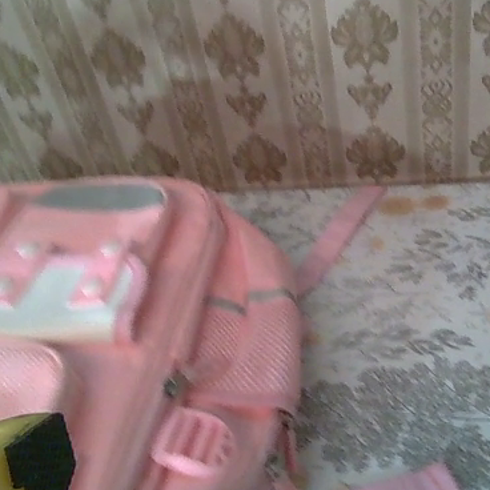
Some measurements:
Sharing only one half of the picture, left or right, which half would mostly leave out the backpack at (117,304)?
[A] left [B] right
[B] right
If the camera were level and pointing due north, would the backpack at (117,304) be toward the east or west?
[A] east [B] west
[B] west
